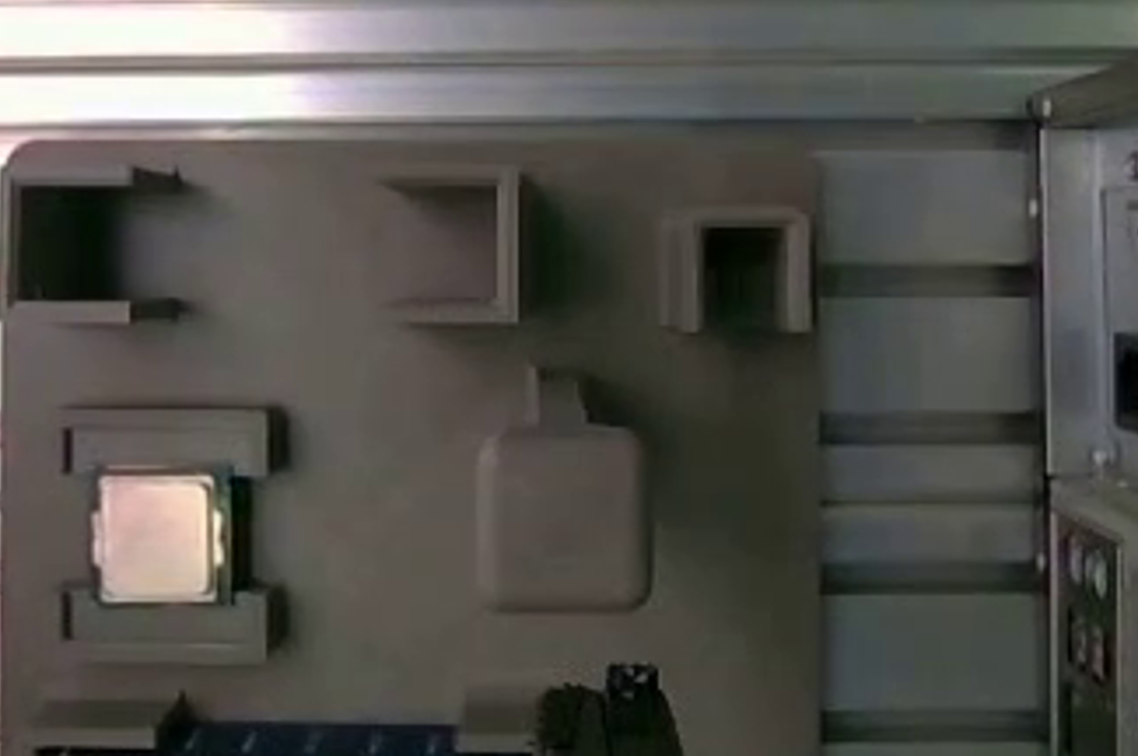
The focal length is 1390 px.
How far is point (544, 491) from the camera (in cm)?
22.9
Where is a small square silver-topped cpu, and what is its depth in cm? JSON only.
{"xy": [159, 519], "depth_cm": 35.6}
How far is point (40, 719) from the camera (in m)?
0.351
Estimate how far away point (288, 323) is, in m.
0.370
